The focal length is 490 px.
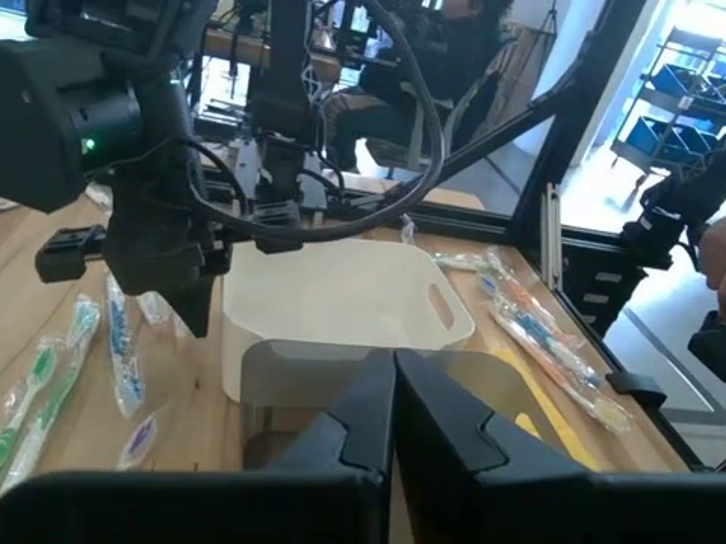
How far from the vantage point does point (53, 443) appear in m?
0.313

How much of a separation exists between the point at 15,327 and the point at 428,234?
51.9 cm

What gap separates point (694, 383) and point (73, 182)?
8.696 feet

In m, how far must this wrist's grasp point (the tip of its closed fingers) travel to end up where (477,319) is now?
0.470

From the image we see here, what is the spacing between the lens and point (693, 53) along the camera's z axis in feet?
14.461

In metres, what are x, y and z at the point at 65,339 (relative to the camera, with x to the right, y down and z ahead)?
(-0.241, 0.055, 0.389)

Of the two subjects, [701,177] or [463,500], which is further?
[701,177]

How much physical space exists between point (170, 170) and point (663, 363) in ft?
8.507

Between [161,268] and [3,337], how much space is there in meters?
0.186

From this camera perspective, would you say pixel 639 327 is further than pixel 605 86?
Yes

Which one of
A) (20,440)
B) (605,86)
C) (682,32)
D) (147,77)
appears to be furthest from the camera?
(682,32)

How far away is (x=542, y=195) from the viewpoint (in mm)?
718

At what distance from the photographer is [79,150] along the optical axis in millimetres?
241

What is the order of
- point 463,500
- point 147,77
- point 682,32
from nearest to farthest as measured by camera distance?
point 463,500 < point 147,77 < point 682,32

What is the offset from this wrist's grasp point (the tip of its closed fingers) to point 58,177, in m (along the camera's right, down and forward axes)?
(-0.159, -0.067, 0.128)

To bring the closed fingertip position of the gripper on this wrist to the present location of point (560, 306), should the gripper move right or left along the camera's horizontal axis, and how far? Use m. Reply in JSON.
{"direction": "right", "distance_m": 0.248}

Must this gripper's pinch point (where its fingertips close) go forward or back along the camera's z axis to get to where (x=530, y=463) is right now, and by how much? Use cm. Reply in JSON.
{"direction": "back", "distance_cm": 5.1}

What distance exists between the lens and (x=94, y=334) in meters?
0.400

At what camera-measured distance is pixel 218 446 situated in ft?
1.116

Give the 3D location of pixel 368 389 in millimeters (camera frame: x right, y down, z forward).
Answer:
(1, 20, 82)

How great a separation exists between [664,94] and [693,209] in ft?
15.462

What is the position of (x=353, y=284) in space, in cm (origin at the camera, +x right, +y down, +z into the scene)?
(-1.0, 1.3, 50.9)

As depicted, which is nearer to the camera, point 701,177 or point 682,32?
point 701,177

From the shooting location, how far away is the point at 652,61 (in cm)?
447.1

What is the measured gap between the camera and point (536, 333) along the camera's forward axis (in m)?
0.557

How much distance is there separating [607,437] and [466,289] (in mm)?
232

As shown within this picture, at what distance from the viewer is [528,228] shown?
740 mm
